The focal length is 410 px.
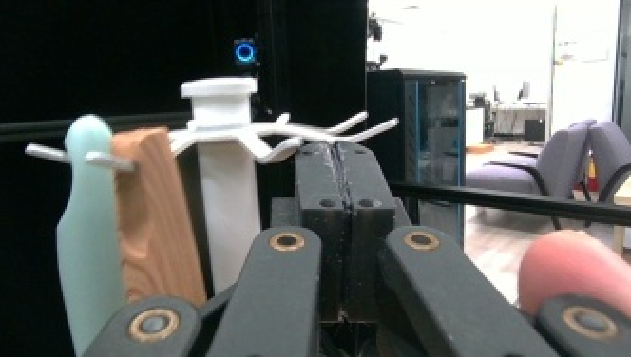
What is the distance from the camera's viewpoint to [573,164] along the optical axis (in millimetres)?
3061

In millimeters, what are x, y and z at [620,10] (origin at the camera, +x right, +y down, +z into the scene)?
(2758, -1524, 3716)

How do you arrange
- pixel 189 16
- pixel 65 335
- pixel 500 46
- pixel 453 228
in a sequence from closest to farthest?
pixel 65 335 < pixel 189 16 < pixel 453 228 < pixel 500 46

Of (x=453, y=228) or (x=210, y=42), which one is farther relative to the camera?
(x=453, y=228)

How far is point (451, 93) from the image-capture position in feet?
5.807

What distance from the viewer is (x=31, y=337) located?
1.039 metres

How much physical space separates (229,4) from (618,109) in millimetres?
3954

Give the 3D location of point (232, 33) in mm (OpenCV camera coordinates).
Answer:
(-279, -491, 1370)

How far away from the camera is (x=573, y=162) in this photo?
305.5cm

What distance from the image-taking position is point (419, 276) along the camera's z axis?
0.067 meters

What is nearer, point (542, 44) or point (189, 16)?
point (189, 16)

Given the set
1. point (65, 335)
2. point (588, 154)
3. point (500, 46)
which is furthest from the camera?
point (500, 46)

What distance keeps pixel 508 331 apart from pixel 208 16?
1.405 m

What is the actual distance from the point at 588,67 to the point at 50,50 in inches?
169.48

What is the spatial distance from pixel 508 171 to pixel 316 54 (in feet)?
7.418

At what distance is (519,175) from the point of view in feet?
9.943

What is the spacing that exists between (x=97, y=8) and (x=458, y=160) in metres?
1.539

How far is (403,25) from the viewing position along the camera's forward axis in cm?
452.4

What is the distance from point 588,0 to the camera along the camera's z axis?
3.722 m

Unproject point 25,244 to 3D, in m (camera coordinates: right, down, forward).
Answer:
(-0.715, 0.162, 1.001)

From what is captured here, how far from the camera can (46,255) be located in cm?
103.7

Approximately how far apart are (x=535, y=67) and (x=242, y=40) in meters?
3.659

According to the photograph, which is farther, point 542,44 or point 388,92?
point 542,44
